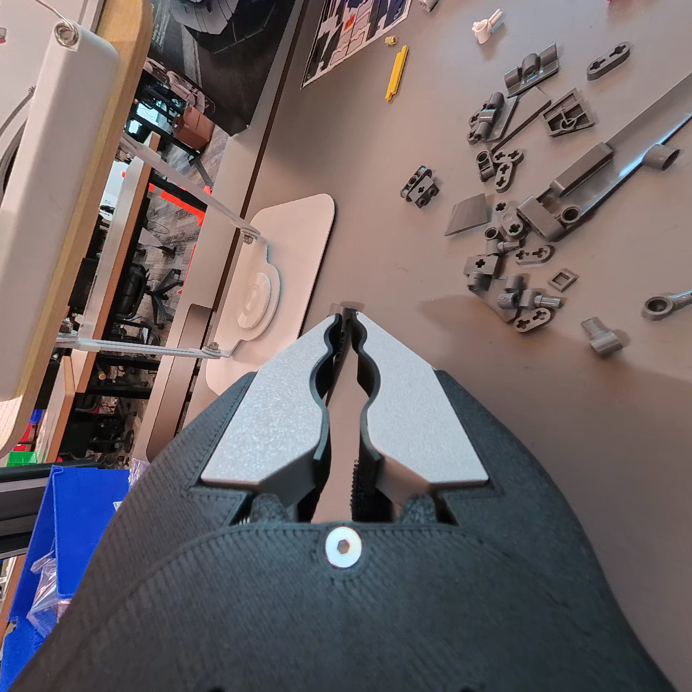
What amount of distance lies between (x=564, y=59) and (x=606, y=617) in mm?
234

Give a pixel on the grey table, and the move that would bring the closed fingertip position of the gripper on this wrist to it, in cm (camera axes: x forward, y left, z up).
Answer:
[374, 157], offset (8.8, -2.4, 14.0)

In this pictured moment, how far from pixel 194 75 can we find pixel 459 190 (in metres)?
0.444

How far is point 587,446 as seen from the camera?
11.6 centimetres

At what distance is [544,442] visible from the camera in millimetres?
126

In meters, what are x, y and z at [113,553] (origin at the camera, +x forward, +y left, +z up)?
(0.052, 0.042, -0.037)

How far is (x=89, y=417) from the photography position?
3.283 meters

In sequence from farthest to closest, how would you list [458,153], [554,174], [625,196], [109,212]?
[109,212] > [458,153] > [554,174] > [625,196]

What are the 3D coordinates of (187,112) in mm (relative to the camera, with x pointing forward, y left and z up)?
(3176, 1737, 2549)

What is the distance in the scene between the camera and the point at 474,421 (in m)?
0.077

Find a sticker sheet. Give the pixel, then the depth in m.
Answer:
(352, 34), 0.303 m

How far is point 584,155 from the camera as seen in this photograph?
130 millimetres

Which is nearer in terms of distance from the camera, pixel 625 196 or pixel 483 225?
pixel 625 196

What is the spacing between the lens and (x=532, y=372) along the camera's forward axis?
134 mm

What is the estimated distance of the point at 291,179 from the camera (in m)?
0.330

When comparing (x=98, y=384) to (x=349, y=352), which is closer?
(x=349, y=352)

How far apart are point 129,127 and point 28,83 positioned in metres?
3.435

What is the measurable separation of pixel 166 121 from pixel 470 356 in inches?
177.35

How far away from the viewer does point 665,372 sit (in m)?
0.106
